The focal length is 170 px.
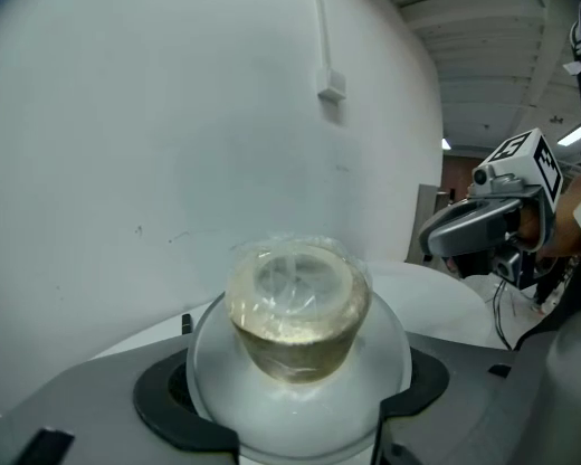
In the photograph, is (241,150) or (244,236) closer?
(241,150)

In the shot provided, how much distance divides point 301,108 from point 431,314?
617mm

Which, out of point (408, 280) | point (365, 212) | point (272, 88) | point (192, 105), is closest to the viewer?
point (192, 105)

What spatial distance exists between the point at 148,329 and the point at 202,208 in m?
0.306

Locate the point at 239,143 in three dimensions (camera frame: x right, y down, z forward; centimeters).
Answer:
(-11.4, -20.2, 35.3)

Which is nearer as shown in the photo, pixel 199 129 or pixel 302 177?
pixel 199 129

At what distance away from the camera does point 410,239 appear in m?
1.173

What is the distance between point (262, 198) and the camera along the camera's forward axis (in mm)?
415

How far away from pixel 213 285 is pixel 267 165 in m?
0.326

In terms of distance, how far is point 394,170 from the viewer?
0.776 meters

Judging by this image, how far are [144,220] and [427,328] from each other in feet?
2.036

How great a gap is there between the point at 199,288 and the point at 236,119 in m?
0.405

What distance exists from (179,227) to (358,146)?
62.5 centimetres

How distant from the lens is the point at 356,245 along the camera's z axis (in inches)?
27.84

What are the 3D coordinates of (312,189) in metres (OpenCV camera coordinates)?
(0.065, -0.130, 0.499)

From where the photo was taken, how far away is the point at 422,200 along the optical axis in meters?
1.051

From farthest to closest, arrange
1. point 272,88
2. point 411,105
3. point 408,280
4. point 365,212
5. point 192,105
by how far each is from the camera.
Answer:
point 411,105 → point 365,212 → point 408,280 → point 272,88 → point 192,105

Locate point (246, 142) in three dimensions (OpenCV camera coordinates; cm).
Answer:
(-10.0, -20.8, 36.0)

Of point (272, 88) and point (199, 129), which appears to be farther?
point (272, 88)

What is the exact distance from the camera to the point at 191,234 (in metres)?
0.337

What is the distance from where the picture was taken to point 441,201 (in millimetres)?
1187

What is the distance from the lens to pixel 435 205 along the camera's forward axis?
100.1 centimetres

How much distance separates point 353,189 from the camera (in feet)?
1.999
